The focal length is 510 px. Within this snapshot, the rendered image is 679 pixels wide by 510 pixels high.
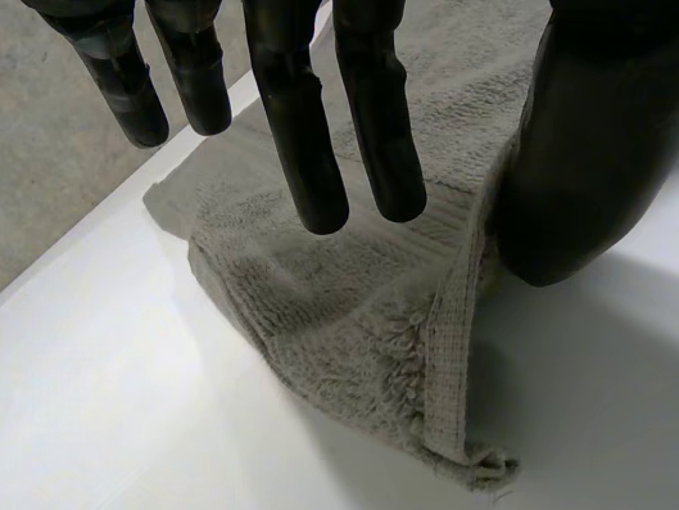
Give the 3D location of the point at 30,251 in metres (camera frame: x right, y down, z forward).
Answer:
(-0.385, -0.004, 0.642)

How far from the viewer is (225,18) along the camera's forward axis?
0.650 meters

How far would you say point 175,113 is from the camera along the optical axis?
0.658 meters

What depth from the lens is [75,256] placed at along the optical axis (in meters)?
0.530

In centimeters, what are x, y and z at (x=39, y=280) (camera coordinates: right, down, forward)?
(-32.2, 2.8, 55.1)

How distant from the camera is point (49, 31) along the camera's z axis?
585 mm

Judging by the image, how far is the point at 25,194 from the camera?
2.040ft

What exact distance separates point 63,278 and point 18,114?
230 mm

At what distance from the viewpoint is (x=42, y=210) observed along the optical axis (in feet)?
2.081

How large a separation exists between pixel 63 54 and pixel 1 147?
128mm

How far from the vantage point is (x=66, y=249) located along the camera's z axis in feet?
1.876

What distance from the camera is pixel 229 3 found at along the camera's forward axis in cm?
64.6

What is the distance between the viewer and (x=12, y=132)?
598 millimetres

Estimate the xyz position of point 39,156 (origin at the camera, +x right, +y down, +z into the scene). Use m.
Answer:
(-0.356, -0.117, 0.616)
